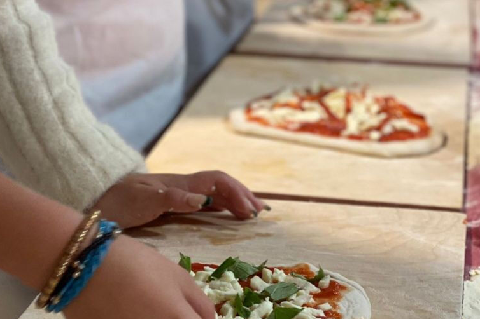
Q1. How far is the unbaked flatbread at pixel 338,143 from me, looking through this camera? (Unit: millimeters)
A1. About 1112 millimeters

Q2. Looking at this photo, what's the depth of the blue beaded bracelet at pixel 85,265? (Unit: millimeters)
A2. About 677 millimeters

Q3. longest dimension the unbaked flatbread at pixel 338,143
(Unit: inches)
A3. About 7.7 inches

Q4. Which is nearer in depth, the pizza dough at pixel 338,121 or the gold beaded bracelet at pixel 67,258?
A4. The gold beaded bracelet

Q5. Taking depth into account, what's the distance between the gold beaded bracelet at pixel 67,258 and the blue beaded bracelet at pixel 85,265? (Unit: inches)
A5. About 0.5 inches

